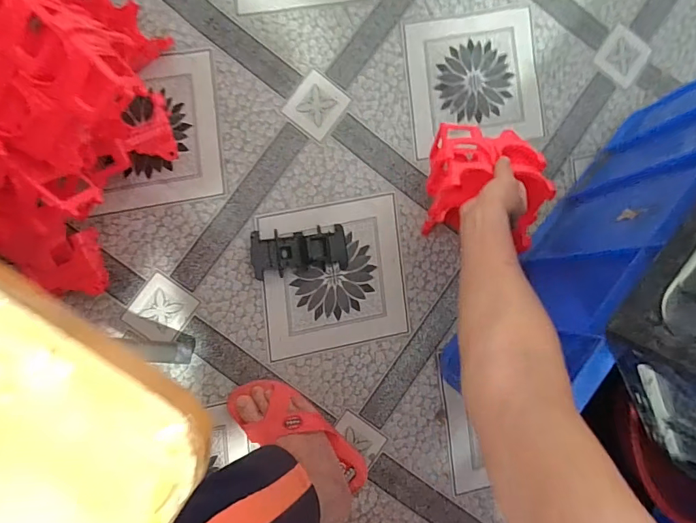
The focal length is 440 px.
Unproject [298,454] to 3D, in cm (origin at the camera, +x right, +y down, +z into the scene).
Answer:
(-6.9, 26.8, 60.7)

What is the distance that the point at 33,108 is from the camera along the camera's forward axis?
440 mm

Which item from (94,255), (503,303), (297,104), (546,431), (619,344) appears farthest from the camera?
(297,104)

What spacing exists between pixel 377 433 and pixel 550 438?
0.478 meters

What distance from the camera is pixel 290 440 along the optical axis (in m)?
0.613

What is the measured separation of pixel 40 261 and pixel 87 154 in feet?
0.487

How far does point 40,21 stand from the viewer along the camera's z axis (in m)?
0.416

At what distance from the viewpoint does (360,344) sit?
698 millimetres

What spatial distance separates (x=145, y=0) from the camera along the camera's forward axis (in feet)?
2.167

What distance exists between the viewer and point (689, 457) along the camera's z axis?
0.528m

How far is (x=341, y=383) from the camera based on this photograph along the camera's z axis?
2.258 feet

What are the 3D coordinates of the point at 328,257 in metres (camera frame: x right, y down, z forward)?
(-0.030, -0.007, 0.677)

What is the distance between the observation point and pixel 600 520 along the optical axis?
204 millimetres

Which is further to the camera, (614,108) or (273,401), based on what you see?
(614,108)

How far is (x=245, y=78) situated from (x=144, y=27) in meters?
0.162

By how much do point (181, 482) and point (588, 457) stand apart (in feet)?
0.712

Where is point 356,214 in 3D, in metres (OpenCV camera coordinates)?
(0.013, -0.077, 0.707)

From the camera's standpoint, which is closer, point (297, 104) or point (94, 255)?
point (94, 255)

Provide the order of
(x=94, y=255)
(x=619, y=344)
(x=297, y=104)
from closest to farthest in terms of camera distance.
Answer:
(x=619, y=344) → (x=94, y=255) → (x=297, y=104)

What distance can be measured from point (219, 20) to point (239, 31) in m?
0.034

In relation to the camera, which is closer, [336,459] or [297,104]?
[336,459]

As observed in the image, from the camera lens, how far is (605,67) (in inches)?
29.58

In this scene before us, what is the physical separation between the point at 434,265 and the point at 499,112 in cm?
28.1
